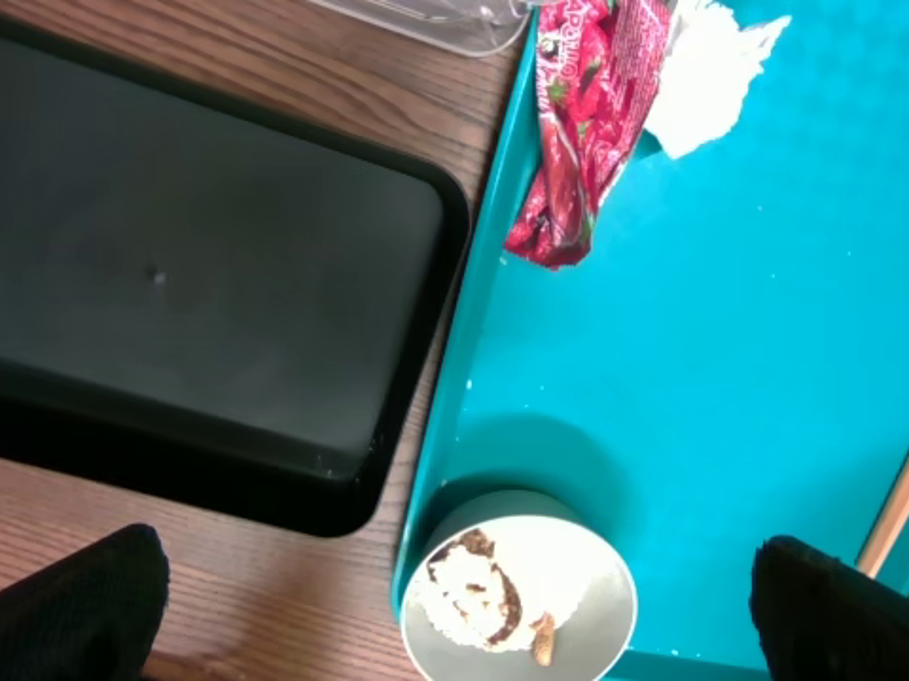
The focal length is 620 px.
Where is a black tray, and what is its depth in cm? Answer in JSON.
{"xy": [160, 261], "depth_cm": 29.6}
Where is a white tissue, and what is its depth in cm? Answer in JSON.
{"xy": [718, 53], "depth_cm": 25.2}
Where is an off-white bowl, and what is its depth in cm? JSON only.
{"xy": [597, 632], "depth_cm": 34.0}
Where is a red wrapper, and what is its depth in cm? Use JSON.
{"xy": [601, 38], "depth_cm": 25.4}
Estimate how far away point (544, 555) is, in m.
0.340
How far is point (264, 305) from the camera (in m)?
0.305
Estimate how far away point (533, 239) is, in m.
0.296
